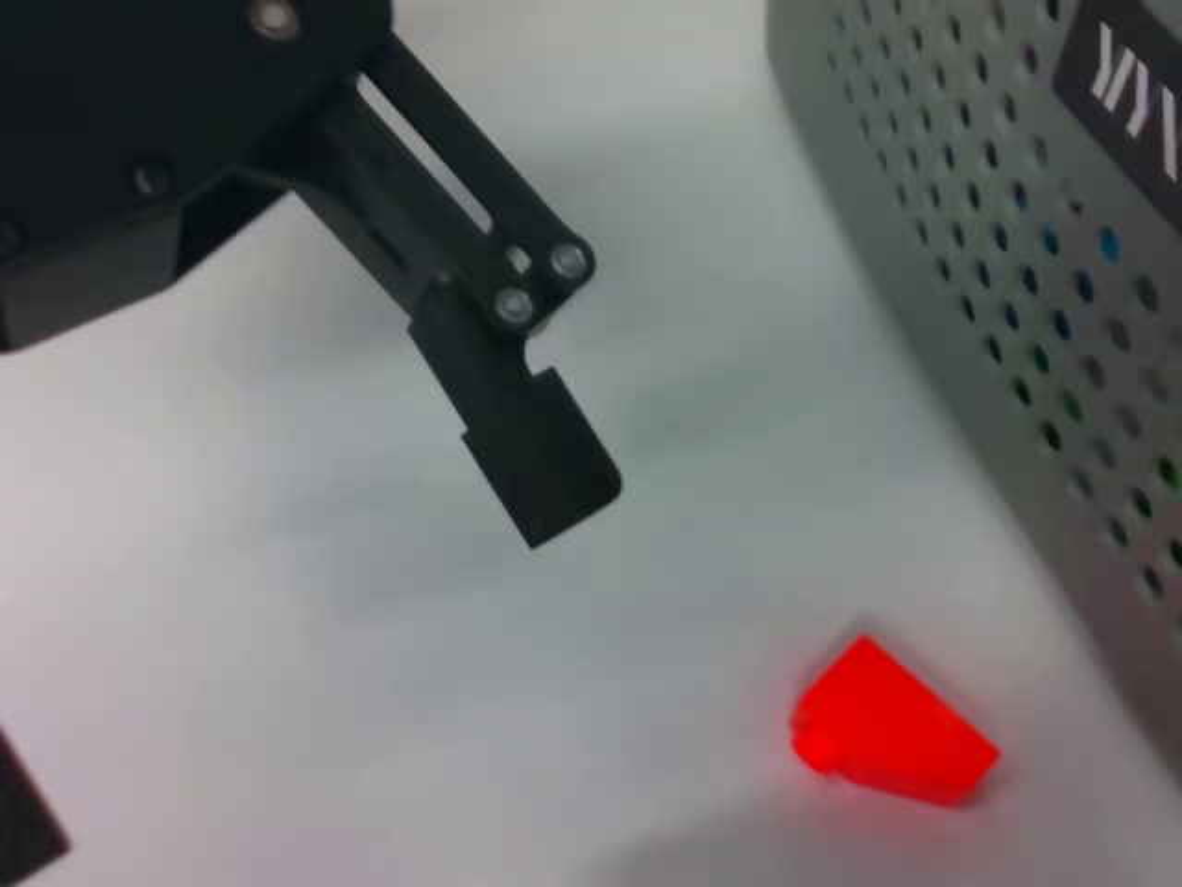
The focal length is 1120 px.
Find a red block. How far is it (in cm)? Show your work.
Position in the image: (892, 723)
Opposite edges: (855, 783), (933, 692)
Span in pixels = √((933 - 855)² + (783 - 692)²) = 120 px
Physical span ≈ 2.2 cm
Depth = focal length · physical span / span in pixels = 1120 · 2.2 / 120 = 20.5 cm
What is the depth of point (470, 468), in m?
0.243
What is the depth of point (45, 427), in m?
0.252
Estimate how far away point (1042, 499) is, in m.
0.212
